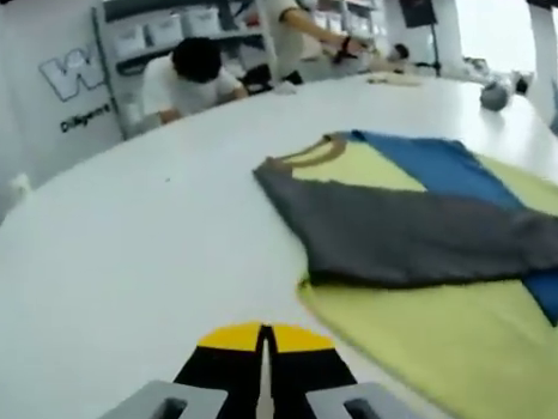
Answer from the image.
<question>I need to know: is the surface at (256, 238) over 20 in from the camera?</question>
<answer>no</answer>
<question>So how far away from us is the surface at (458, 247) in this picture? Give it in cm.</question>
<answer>It's about 17.4 cm away.</answer>
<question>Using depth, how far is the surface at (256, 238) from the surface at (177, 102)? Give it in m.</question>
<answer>About 1.116 m apart.</answer>
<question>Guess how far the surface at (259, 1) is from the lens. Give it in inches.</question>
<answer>It's about 73.3 in away.</answer>
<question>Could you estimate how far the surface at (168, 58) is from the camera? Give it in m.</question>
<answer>Its depth is about 0.995 m.</answer>
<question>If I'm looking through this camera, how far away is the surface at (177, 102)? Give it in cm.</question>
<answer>Roughly 108.3 cm from the viewpoint.</answer>
